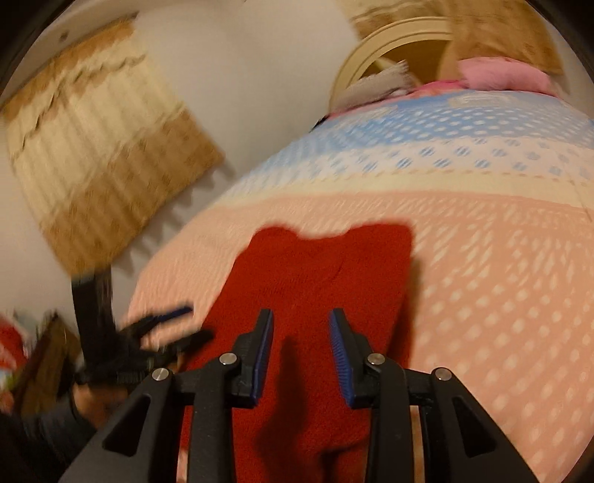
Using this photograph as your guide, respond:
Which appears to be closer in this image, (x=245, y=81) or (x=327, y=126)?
(x=327, y=126)

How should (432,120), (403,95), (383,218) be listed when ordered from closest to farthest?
1. (383,218)
2. (432,120)
3. (403,95)

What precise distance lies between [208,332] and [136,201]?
1.557 meters

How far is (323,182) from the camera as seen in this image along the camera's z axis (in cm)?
46.0

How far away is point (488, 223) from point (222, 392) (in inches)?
10.76

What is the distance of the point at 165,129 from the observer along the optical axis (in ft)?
4.237

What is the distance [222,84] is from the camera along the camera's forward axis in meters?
1.521

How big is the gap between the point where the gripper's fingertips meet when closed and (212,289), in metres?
0.260

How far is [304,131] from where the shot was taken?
2.119 meters

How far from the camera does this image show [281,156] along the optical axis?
95.3cm

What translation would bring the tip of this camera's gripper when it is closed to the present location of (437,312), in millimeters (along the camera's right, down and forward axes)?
(109, 8, 25)

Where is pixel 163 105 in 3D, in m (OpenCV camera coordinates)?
(-1.036, -1.150, 1.223)

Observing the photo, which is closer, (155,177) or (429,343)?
(429,343)

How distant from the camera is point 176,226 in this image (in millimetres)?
1537

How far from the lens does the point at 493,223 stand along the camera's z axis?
18.1 centimetres

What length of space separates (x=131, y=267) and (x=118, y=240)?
22.8 cm

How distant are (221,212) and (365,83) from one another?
134.2cm

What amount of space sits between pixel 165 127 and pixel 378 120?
4.878ft

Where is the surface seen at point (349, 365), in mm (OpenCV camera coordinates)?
(19, 41, 78)

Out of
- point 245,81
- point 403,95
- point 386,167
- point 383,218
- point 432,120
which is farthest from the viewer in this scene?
point 245,81

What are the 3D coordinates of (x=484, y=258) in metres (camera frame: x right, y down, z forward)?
(0.173, 0.001, 0.161)

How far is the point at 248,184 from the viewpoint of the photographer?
0.810 metres

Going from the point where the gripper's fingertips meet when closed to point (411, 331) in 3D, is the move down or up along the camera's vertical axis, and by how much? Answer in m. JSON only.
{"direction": "down", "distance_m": 0.021}

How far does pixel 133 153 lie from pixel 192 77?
85.5 centimetres

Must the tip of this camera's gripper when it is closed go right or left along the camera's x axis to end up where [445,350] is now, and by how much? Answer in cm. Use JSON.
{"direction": "right", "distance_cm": 10.2}

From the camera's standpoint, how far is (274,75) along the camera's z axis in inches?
69.49

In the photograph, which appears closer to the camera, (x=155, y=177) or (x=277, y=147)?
(x=155, y=177)
